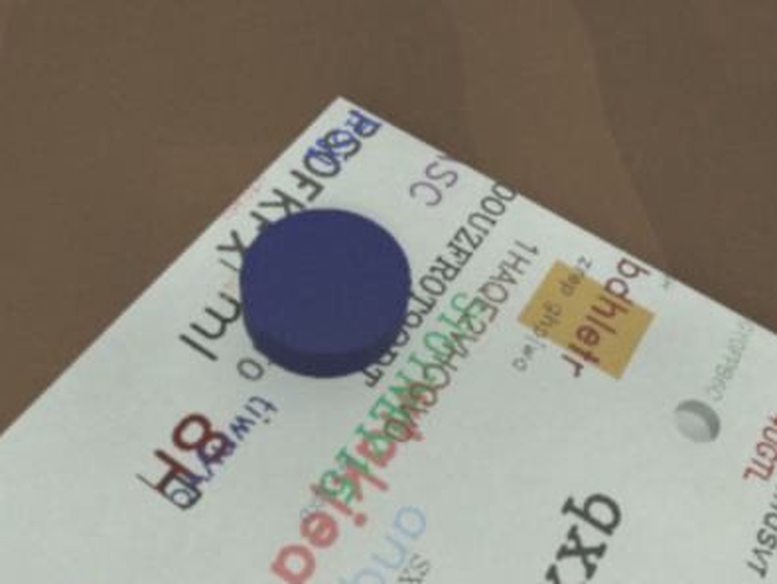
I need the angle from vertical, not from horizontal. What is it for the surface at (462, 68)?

About 90 degrees

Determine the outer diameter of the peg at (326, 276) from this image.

About 4.1 cm

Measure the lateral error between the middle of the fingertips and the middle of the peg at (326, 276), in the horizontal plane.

About 9.1 cm

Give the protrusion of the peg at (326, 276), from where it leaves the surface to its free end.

About 1.2 cm

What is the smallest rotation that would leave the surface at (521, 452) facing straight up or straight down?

About 0 degrees

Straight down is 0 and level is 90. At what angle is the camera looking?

About 32 degrees

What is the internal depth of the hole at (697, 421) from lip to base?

About 0.6 cm

